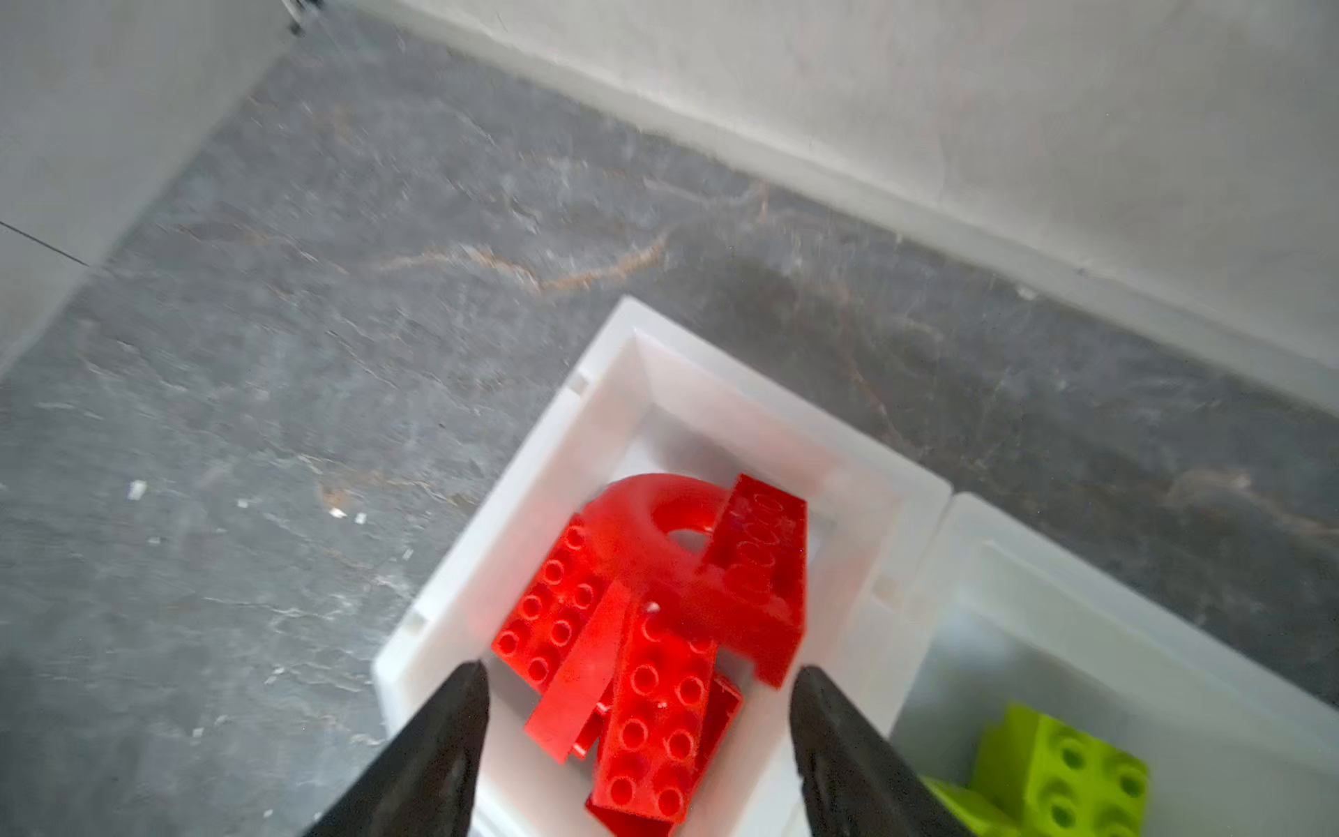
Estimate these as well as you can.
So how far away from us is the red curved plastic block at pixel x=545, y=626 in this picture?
19.6 centimetres
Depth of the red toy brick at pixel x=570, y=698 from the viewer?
17.7 centimetres
